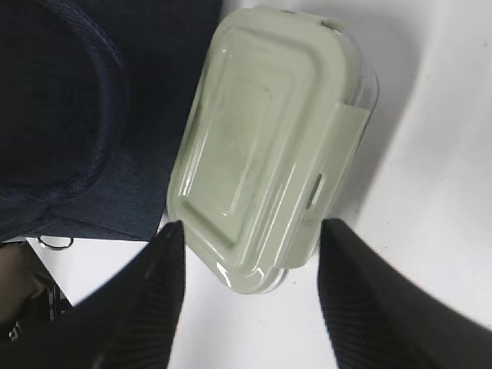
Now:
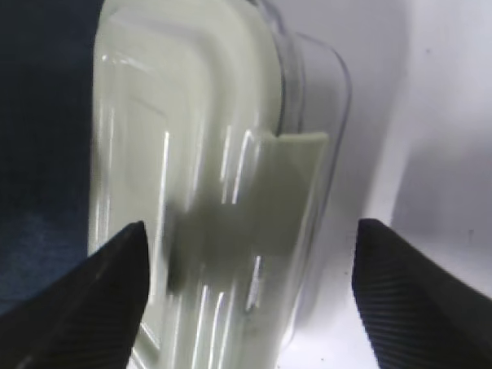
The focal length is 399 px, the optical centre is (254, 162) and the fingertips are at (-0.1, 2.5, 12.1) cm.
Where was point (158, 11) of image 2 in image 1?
[274, 29]
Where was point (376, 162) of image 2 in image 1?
[391, 133]
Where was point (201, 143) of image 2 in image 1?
[298, 108]
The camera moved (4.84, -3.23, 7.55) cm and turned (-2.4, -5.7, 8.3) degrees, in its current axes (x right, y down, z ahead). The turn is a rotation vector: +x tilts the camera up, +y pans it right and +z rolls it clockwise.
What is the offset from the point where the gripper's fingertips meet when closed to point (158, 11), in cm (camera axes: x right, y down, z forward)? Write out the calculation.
Match in image 1: (274, 29)
Lens distortion: small
Without the rotation = (274, 29) rotated by (2.4, 5.7, -8.3) degrees = (293, 5)
Parallax in x = 293 - 158 = 135 px
Pixels from centre = 293 - 254 = 39 px
Depth = (focal length * move right - pixels from centre * move ahead) / parallax = (399 * 4.84 - 39 * 7.55) / 135 = (1931.16 - 294.45) / 135 = 1636.71 / 135 = 12.1 cm
Right of the camera = (x - centre x) * depth / focal length = (158 - 254) * 12.1 / 399 = -2.9 cm
Down from the camera = (y - centre y) * depth / focal length = (11 - 162) * 12.1 / 399 = -4.6 cm
From the fingertips = (right, down, depth) - fingertips = (-2.9, -4.6, 12.1) - (-0.1, 2.5, 12.1) = (-2.8, -7.1, 0.0) cm
Between the fingers? no
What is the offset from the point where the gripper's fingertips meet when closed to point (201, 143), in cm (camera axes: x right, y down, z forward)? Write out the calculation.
Match in image 1: (298, 108)
Lens distortion: small
Without the rotation = (298, 108) rotated by (2.4, 5.7, -8.3) degrees = (329, 81)
Parallax in x = 329 - 201 = 128 px
Pixels from centre = 329 - 254 = 75 px
Depth = (focal length * move right - pixels from centre * move ahead) / parallax = (399 * 4.84 - 75 * 7.55) / 128 = (1931.16 - 566.25) / 128 = 1364.91 / 128 = 10.7 cm
Right of the camera = (x - centre x) * depth / focal length = (201 - 254) * 10.7 / 399 = -1.4 cm
Down from the camera = (y - centre y) * depth / focal length = (143 - 162) * 10.7 / 399 = -0.5 cm
From the fingertips = (right, down, depth) - fingertips = (-1.4, -0.5, 10.7) - (-0.1, 2.5, 12.1) = (-1.3, -3.0, -1.4) cm
Between the fingers? no
